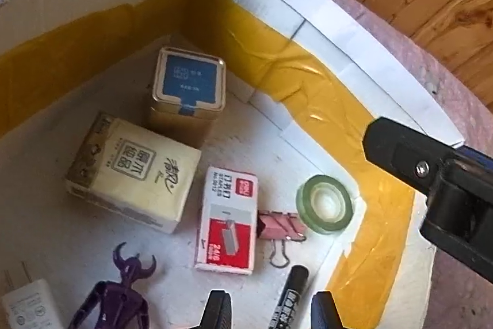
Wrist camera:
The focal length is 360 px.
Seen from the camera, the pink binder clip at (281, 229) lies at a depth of 25.6 centimeters.
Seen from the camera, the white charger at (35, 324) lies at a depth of 15.2 centimeters.
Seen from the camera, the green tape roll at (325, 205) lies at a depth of 28.2 centimeters.
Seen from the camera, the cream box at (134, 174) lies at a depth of 19.9 centimeters.
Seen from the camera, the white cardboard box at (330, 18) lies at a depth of 19.3 centimeters.
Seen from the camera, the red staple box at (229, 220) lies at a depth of 22.9 centimeters.
